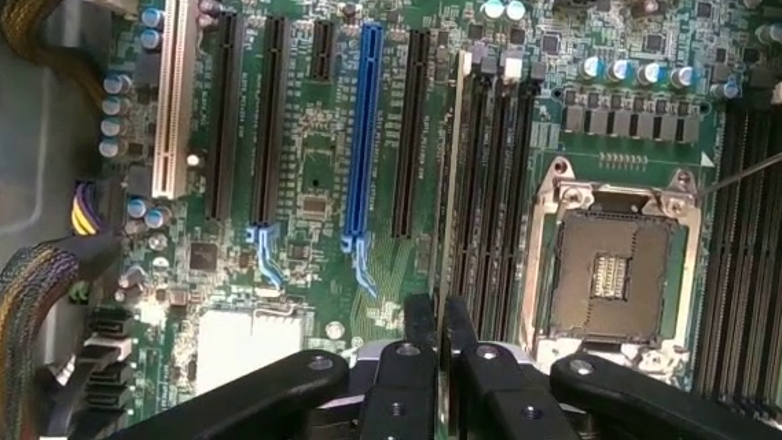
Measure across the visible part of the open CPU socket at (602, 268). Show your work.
Real size ≈ 7.8 cm
Edge pixels: (525, 262), (693, 277)
Size in pixels = √((693 - 525)² + (277 - 262)²) = 169 px
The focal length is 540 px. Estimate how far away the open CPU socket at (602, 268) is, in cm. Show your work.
Depth = focal length · real size / size in pixels = 540 · 7.8 / 169 = 24.9 cm
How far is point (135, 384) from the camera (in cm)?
24.1
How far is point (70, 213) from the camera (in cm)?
22.8
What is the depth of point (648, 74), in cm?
23.0
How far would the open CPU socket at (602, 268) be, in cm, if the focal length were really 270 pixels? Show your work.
Depth = focal length · real size / size in pixels = 270 · 7.8 / 169 = 12.5 cm
